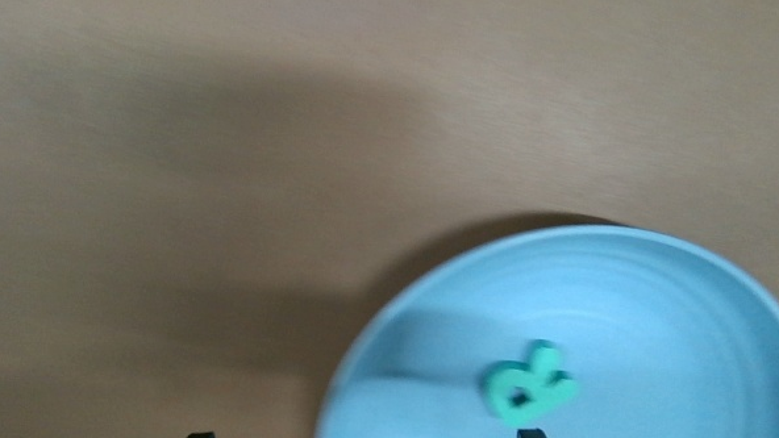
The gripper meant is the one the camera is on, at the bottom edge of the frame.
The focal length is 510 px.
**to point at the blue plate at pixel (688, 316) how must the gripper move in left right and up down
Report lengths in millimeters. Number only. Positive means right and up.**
126, 29

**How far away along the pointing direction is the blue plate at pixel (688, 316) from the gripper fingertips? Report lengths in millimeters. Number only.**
41

